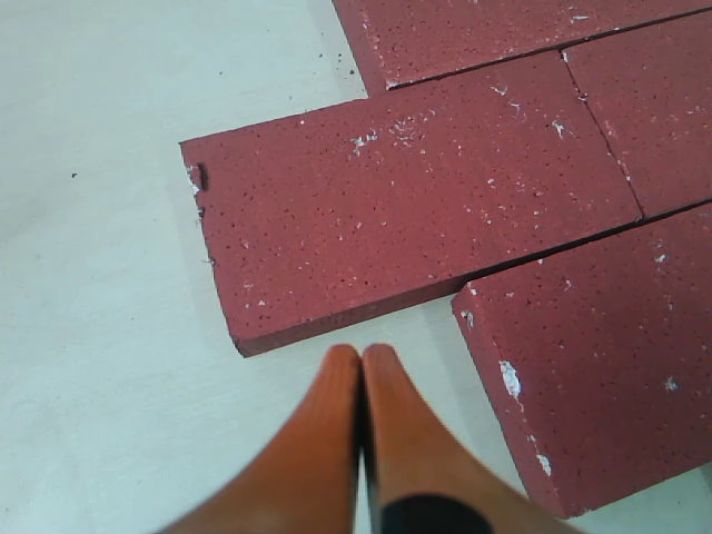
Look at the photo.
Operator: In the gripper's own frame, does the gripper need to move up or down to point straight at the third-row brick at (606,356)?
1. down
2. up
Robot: 1
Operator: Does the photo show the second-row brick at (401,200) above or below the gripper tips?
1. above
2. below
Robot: 1
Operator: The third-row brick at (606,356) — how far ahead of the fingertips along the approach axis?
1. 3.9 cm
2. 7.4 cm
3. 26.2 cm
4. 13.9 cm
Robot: 4
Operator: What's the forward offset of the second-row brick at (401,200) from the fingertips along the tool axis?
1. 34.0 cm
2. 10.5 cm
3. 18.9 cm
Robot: 3
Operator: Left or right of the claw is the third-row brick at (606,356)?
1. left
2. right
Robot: 2
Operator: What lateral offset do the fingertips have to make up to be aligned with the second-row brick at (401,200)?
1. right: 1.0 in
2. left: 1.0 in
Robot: 1
